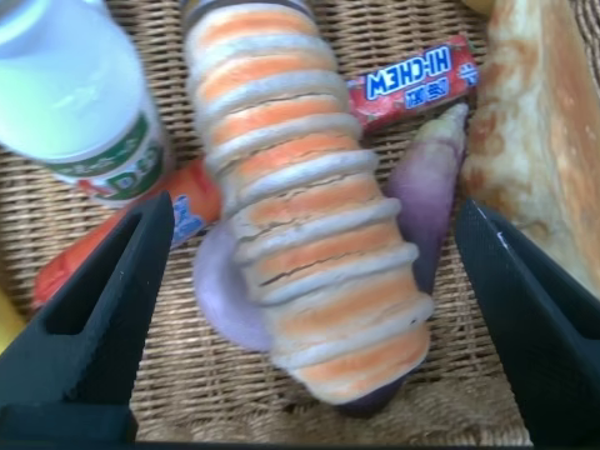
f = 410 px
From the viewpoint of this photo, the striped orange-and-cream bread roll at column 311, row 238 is 13.7 cm away.
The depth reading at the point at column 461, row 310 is 22.5 cm.
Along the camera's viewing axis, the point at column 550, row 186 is 17.7 cm out.
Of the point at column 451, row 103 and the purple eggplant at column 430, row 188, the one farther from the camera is the point at column 451, row 103.
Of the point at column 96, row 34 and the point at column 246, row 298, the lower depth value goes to the point at column 96, row 34.
